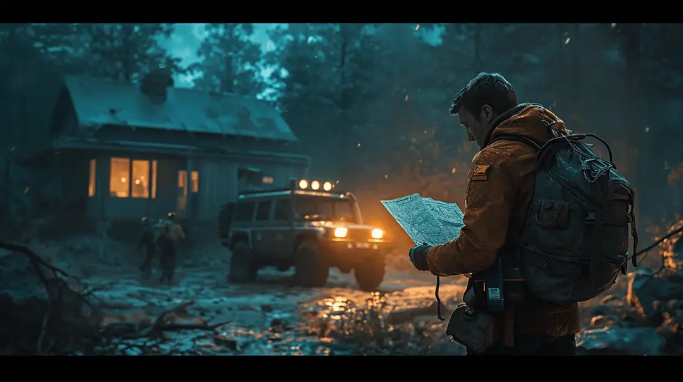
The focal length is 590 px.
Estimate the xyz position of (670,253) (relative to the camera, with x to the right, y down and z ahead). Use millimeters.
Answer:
(4960, 945, 8844)

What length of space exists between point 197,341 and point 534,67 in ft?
32.2

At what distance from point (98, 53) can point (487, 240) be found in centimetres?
1297

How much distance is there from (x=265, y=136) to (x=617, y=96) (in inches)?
338

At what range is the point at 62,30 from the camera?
12.9m

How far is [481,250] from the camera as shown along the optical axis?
1.74 m

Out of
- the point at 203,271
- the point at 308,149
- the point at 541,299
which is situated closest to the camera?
the point at 541,299

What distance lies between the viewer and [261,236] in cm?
922

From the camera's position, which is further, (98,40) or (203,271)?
(98,40)

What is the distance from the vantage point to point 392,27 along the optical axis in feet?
45.0

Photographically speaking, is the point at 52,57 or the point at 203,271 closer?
the point at 203,271

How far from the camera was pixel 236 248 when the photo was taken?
378 inches

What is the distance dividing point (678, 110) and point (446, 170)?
582 cm

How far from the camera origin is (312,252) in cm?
862

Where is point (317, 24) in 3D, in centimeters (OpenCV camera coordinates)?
(-51, -357, 1257)

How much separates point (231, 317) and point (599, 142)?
9301 millimetres

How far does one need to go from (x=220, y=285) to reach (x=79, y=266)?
2.91 m

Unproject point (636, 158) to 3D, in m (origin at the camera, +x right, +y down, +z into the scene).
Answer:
(7.11, -0.79, 14.15)

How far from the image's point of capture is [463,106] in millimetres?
1970

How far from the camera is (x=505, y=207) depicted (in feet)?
5.69

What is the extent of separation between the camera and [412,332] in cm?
876

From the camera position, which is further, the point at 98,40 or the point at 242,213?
the point at 98,40

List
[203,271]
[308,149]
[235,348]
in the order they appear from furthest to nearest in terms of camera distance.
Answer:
1. [308,149]
2. [203,271]
3. [235,348]
